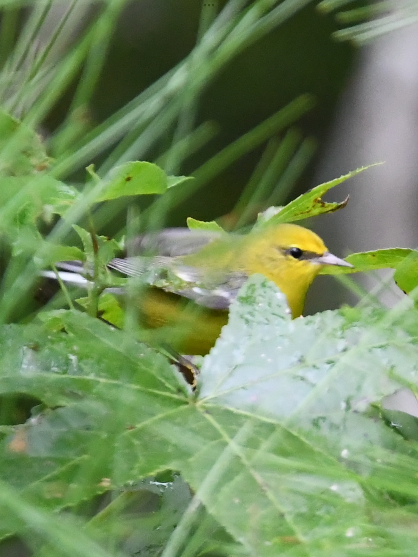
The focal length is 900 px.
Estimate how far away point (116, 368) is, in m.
0.252
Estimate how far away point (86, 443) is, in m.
0.239
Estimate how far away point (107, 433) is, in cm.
23.9
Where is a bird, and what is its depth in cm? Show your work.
Pixel: (208, 276)
Edge pixels: (45, 275), (349, 263)
Size in the image = √((349 - 45)² + (275 - 263)²) = 304 px
Actual size ≈ 11.2 cm
Depth = focal length × actual size / size in the image = 900 × 11.2 / 304 = 33.2 cm
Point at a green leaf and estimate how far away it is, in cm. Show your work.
Pixel: (313, 201)
Edge pixels: (262, 225), (379, 164)
Size in the image = √((379 - 262)² + (225 - 164)²) = 132 px
Actual size ≈ 4.3 cm
Depth = focal length × actual size / size in the image = 900 × 4.3 / 132 = 29.3 cm
